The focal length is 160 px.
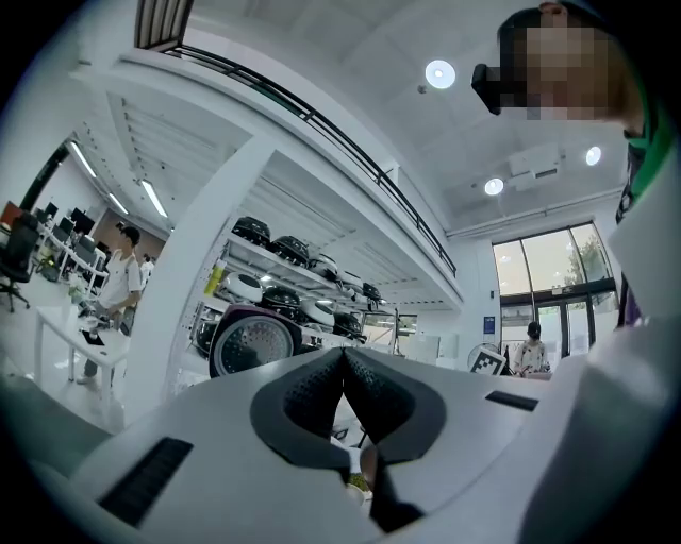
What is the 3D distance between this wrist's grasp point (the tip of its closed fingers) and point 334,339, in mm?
1319

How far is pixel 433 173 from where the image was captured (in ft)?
11.799

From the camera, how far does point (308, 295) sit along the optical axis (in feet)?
6.203

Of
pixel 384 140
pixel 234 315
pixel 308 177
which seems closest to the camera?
pixel 234 315

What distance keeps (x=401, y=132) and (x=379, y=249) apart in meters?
2.885

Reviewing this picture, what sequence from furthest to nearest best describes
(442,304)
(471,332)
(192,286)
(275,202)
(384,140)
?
1. (442,304)
2. (471,332)
3. (384,140)
4. (275,202)
5. (192,286)

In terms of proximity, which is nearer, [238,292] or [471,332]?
[238,292]

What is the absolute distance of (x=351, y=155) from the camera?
2111mm

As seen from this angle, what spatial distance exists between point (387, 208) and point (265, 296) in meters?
1.635

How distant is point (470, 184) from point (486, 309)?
3464mm

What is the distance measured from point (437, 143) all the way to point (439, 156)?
1.169 feet

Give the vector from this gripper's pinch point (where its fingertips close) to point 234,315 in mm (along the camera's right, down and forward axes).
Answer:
(-282, 62, 255)

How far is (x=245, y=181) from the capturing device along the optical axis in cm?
92.7

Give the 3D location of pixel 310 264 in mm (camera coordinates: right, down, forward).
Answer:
(-274, -59, 1421)

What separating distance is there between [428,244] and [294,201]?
216.9cm

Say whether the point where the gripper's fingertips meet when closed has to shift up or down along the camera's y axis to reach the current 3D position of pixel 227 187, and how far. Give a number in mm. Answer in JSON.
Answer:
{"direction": "up", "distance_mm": 590}

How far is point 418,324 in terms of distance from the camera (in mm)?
4723

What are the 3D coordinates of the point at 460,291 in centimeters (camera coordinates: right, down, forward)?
(310.4, 55.1, 363.5)

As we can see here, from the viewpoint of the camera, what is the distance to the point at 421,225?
3294 millimetres

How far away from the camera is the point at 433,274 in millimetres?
2712

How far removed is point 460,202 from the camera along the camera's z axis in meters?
4.131

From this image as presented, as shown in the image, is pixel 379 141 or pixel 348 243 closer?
pixel 348 243

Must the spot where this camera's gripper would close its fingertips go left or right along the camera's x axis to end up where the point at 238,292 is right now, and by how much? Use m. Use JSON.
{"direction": "left", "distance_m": 0.672}

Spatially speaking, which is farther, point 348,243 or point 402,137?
point 402,137

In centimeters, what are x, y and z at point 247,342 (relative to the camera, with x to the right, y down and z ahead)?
(-26.4, 20.4, 39.7)

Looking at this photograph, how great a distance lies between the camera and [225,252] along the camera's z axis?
4.423 feet

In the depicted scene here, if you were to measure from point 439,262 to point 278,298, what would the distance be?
2.854 metres
